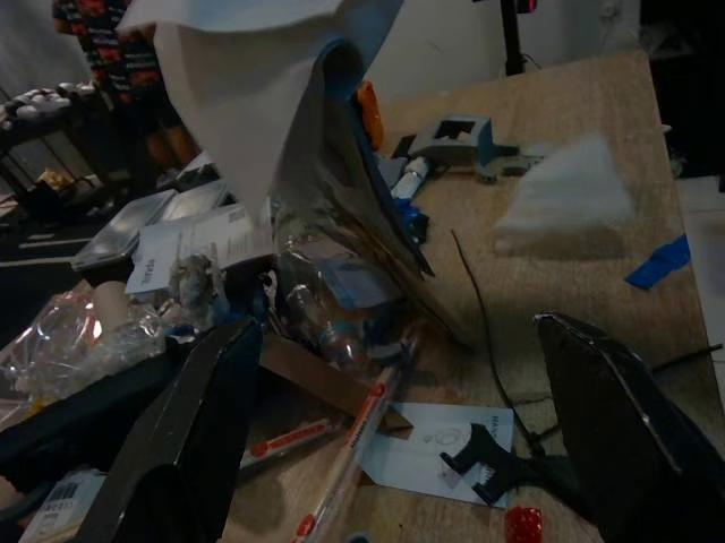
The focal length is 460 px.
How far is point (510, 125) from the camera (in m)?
0.55
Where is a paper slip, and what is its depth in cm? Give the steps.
Location: (242, 238)
Edges: (135, 262), (271, 227)
Size in pixels = √((271 - 135)² + (262 - 227)²) = 140 px
Real size ≈ 13.5 cm
Distance = focal length · real size / size in pixels = 460 · 13.5 / 140 = 44.4 cm
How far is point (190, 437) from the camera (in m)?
0.07
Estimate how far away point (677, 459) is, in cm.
6.3
